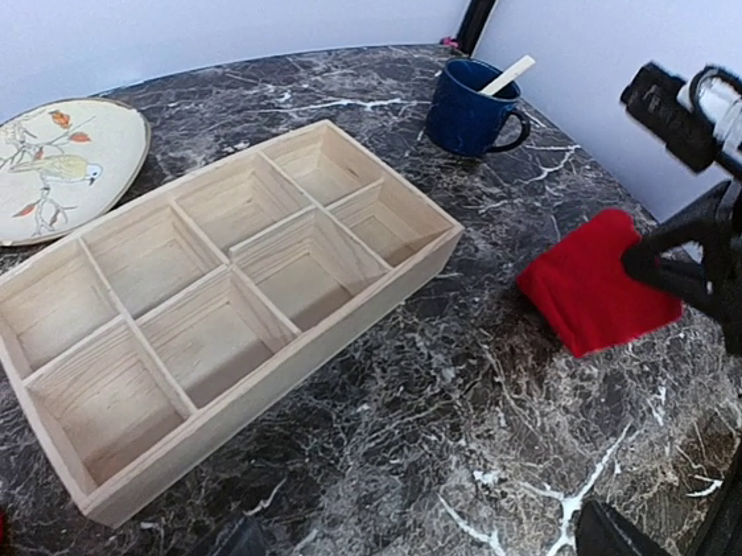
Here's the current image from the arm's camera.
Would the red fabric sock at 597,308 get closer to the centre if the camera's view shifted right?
yes
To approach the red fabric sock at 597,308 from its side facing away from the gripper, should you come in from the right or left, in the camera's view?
right
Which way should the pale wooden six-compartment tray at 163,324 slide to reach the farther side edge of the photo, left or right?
right
